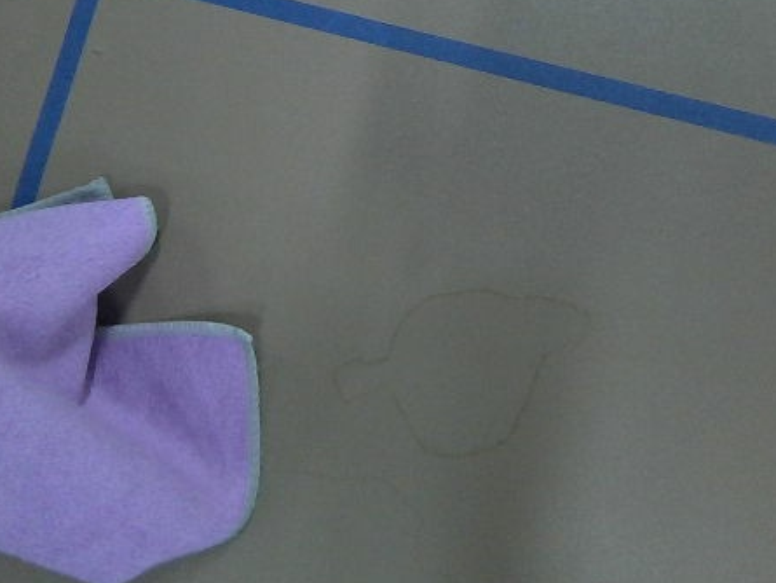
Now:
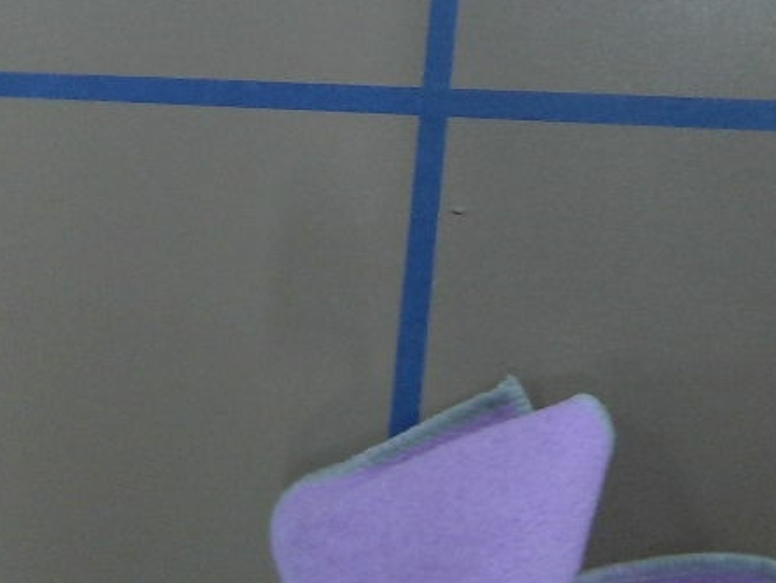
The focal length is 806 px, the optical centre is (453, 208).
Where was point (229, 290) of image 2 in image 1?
out of view
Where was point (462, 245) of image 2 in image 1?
[94, 77]
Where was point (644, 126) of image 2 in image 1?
[245, 13]
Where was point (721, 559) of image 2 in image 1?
[218, 329]
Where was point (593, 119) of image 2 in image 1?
[210, 0]
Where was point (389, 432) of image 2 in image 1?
[11, 205]
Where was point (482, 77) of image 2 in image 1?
out of view
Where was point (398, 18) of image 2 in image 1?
out of view
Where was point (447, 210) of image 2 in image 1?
[88, 48]
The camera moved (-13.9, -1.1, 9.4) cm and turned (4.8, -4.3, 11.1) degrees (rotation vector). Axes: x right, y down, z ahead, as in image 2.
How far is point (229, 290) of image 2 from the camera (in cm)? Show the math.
Same point in image 1: out of view, so can't triangulate
Depth by eye ≈ 28.6 cm
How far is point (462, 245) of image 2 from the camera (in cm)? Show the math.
Same point in image 1: (94, 77)
Lens distortion: small
Corrected for the turn = (94, 77) rotated by (-4.8, 4.3, -11.1) degrees = (155, 211)
Disparity in x = 155 − 462 = -307 px
Pixels from centre = 155 − 453 = -298 px
Depth = (focal length × move right − pixels from centre × move ahead) ÷ disparity = (806 × (-13.9) − (-298) × 9.4) ÷ (-307) = (-11203.4 − (-2801.2)) ÷ (-307) = -8402.2 ÷ (-307) = 27.4 cm
